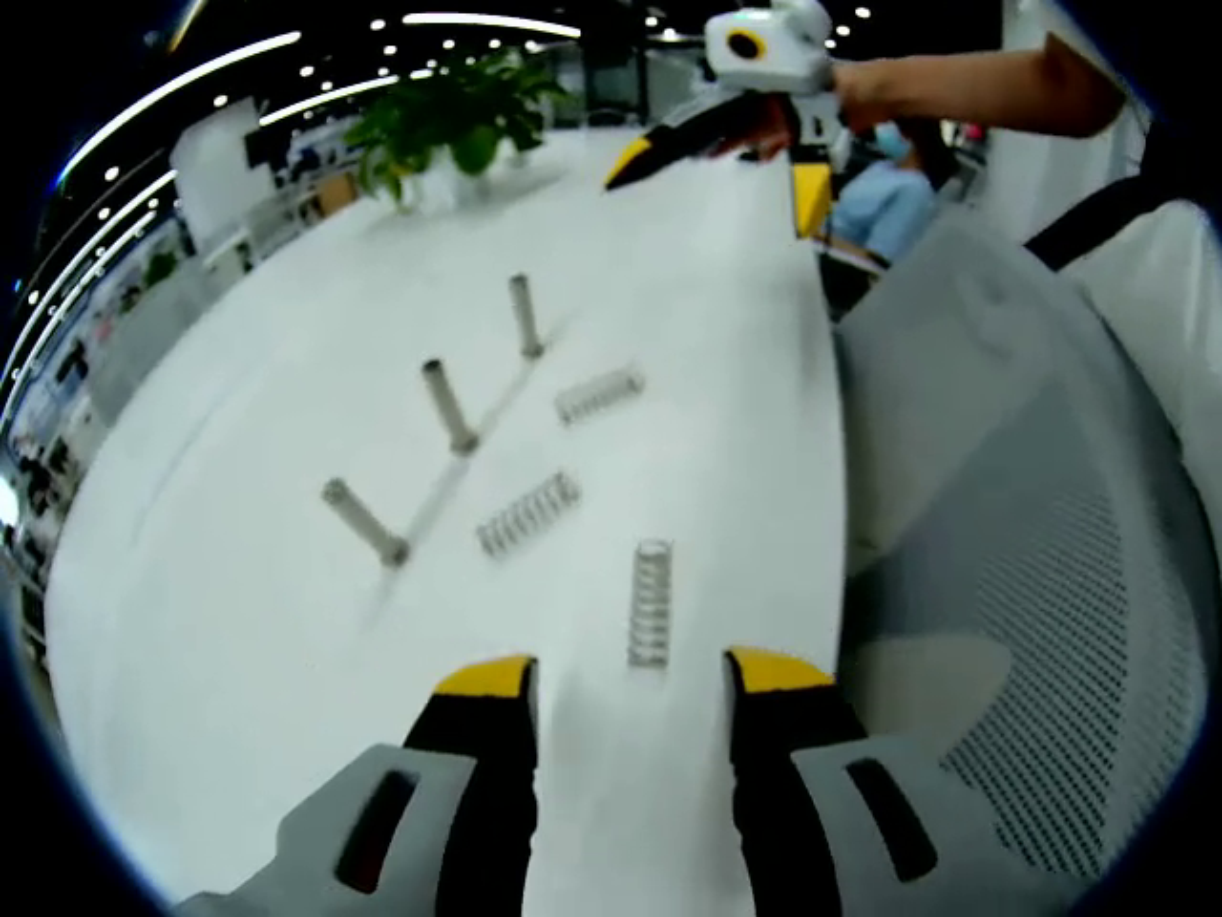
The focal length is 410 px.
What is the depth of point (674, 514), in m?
0.190
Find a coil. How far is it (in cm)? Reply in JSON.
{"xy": [604, 390], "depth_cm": 23.9}
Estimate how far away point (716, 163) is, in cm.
72.4
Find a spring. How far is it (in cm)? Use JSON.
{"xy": [541, 505], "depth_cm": 19.2}
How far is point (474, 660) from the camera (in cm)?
14.8
